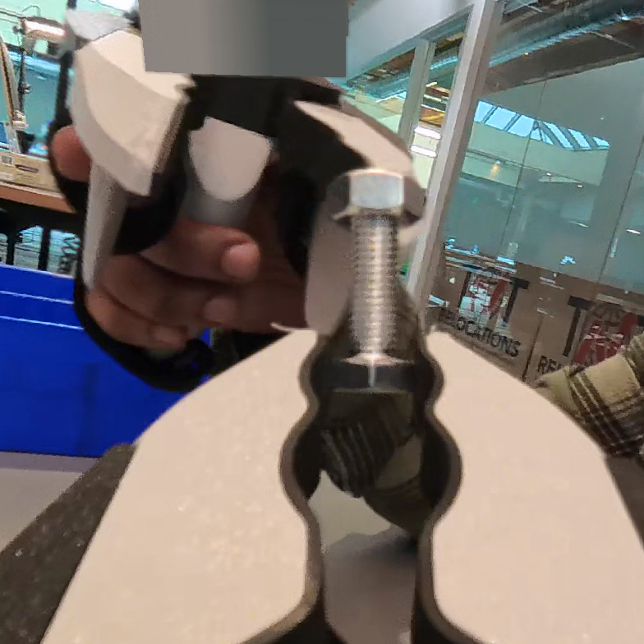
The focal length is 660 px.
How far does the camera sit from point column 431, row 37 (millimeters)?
Somewhere near 5062mm.
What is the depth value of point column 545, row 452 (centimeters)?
9.1cm from the camera.
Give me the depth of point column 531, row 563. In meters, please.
Close to 0.073m.
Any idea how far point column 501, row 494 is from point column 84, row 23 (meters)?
Roughly 0.169m in a straight line.
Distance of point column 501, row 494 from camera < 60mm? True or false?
False
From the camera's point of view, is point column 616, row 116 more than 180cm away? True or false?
True
